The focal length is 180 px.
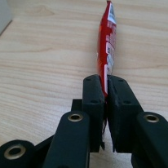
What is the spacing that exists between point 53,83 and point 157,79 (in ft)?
0.299

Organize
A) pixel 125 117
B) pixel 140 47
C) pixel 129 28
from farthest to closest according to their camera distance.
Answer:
pixel 129 28
pixel 140 47
pixel 125 117

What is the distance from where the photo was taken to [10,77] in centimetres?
16.0

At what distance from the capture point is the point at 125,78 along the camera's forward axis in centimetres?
15.6

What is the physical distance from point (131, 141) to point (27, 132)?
3.17 inches

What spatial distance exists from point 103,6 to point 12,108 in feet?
0.555

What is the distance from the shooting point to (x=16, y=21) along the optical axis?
0.702 ft

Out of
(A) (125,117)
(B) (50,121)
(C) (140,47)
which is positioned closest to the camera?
(A) (125,117)

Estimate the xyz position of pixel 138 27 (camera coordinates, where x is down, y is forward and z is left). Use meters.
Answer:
(-0.065, 0.201, -0.062)

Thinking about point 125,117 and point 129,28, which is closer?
point 125,117

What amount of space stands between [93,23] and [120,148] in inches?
6.33

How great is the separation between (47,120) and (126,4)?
0.604ft

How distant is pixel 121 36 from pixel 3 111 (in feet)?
0.452

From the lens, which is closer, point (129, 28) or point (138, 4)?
point (129, 28)

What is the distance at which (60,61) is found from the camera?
0.171 m

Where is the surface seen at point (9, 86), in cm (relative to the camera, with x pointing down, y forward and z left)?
(0.2, 15.5, 6.4)

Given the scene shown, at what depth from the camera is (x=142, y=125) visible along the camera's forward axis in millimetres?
67

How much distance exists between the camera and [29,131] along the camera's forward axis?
5.09 inches

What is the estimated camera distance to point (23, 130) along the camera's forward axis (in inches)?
5.12

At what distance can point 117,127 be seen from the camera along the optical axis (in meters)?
0.078

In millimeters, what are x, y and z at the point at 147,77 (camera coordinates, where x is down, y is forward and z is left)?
(-6, 157, -57)

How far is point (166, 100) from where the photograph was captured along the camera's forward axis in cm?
14.2

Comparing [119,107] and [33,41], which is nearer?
[119,107]
